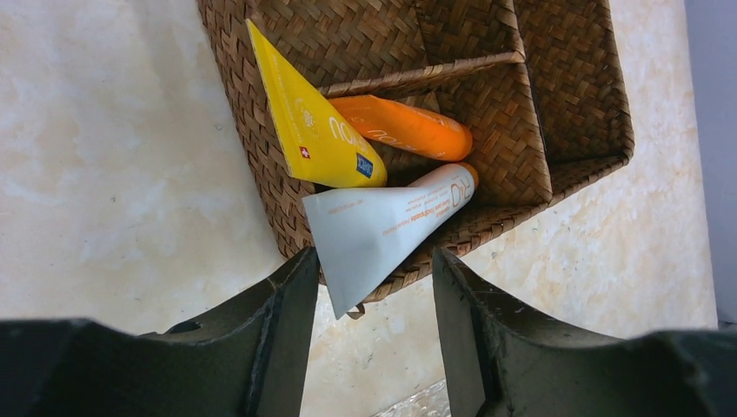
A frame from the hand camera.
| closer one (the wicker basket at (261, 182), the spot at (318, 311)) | The wicker basket at (261, 182) |
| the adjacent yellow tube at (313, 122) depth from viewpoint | 121 mm |
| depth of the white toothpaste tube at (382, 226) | 157 mm |
